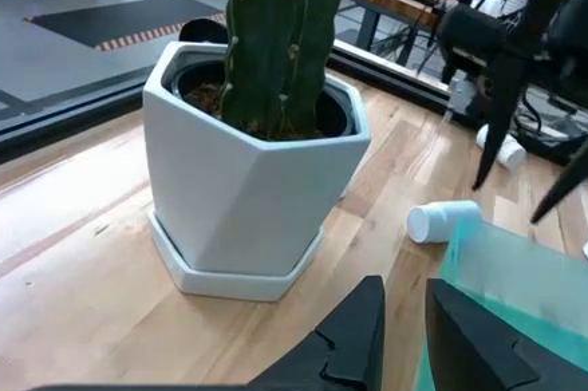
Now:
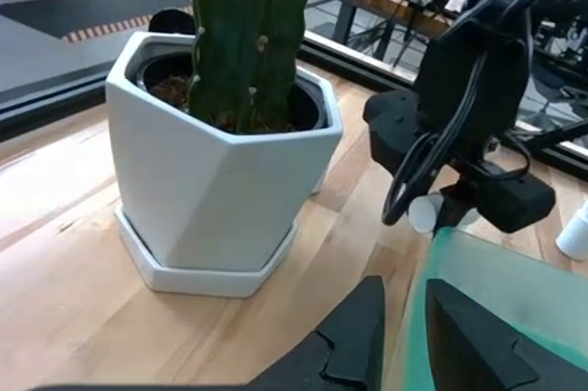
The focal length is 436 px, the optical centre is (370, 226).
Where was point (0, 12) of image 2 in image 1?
[38, 23]
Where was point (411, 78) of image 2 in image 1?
[435, 83]
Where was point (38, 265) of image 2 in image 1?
[74, 267]
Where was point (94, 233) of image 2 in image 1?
[127, 236]
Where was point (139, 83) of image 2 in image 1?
[174, 91]
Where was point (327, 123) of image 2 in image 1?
[355, 130]
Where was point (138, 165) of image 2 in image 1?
[172, 170]
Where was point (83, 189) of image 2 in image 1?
[117, 193]
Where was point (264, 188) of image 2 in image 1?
[293, 193]
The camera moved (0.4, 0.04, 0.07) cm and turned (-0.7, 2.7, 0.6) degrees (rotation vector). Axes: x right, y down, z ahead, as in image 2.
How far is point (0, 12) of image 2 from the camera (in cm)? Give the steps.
Same point in image 1: (38, 23)
Lens distortion: small
With the camera's turn undone = (38, 23) rotated by (0.7, -2.7, -0.6) degrees = (0, 12)
Parallax in x = 0 - 0 = 0 px, too small to triangulate
Estimated depth: about 249.5 cm
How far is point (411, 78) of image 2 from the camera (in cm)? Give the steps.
Same point in image 1: (435, 83)
Lens distortion: small
With the camera's turn undone = (435, 83) rotated by (0.7, -2.7, -0.6) degrees = (413, 77)
Parallax in x = 413 - 411 = 2 px, too small to triangulate
Estimated depth: about 82.5 cm
